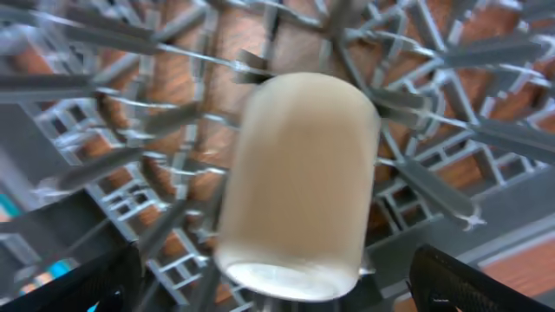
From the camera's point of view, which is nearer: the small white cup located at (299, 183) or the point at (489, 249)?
The small white cup located at (299, 183).
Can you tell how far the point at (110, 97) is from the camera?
Roughly 7.7 inches.
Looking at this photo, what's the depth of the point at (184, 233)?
Roughly 8.4 inches.
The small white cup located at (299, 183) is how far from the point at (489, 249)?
Roughly 5.4 inches.
